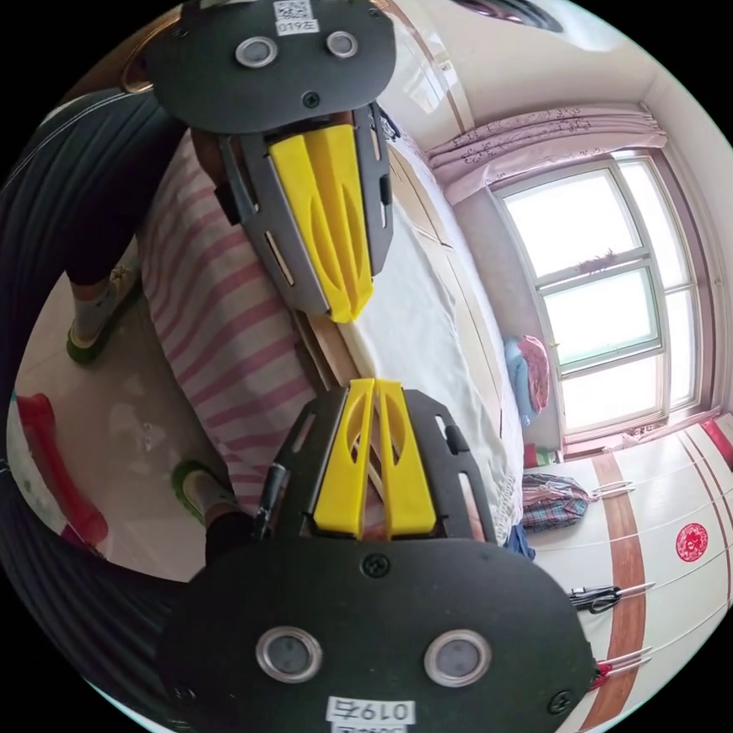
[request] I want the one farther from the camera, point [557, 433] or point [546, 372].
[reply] point [557, 433]
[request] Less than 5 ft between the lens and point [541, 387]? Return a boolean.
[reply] false
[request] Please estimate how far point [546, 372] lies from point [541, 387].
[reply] 0.6 ft
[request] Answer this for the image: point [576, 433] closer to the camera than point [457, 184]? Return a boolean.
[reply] false
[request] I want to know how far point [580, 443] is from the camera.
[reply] 9.0 ft
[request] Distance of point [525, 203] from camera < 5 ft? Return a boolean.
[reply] false
